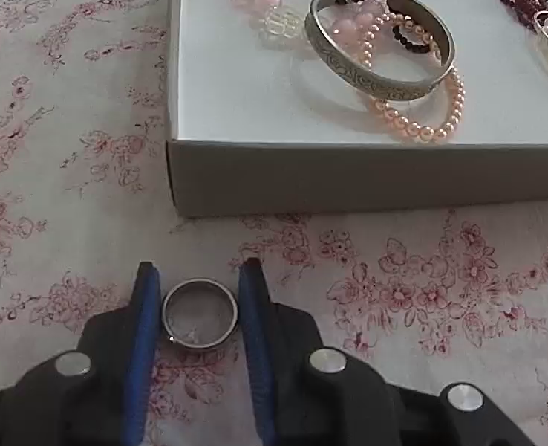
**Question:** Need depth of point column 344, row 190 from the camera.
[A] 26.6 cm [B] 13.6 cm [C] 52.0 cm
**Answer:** B

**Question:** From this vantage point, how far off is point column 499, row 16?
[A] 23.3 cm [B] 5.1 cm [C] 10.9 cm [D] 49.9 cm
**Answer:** A

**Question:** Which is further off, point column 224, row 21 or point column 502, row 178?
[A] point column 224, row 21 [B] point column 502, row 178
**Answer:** A

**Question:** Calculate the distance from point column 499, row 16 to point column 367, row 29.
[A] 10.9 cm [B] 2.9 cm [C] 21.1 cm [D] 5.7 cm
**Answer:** A

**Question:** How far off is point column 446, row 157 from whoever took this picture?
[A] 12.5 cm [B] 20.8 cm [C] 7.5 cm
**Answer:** A

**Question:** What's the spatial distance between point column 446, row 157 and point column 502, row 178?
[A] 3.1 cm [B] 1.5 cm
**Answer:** A

